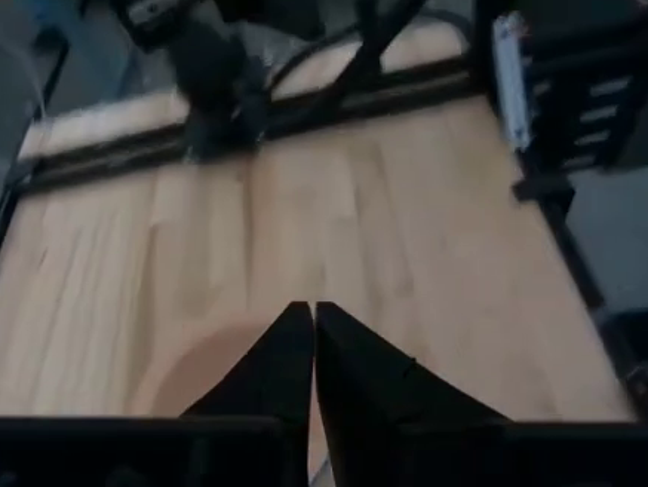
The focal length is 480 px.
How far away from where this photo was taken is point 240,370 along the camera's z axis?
7.0 centimetres

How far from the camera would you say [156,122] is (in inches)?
30.70

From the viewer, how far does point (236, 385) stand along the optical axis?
0.07 metres

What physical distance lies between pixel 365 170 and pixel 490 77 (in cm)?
20.8

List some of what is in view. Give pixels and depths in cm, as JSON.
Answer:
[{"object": "pink bowl", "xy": [186, 374], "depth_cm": 43.9}]

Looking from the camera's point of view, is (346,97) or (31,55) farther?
(31,55)

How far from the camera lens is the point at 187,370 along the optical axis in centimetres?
44.0

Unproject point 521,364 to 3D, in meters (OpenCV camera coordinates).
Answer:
(0.183, 0.113, 0.467)

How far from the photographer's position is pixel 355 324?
9.1cm

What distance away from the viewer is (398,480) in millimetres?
59

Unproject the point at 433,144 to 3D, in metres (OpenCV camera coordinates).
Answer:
(0.144, -0.131, 0.658)

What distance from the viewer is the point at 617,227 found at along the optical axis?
0.62 metres

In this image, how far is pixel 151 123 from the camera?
2.559ft

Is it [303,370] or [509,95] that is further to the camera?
[509,95]

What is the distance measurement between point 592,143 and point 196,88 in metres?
0.54

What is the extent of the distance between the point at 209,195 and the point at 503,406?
44.5cm

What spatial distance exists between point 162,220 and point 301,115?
25.1 cm
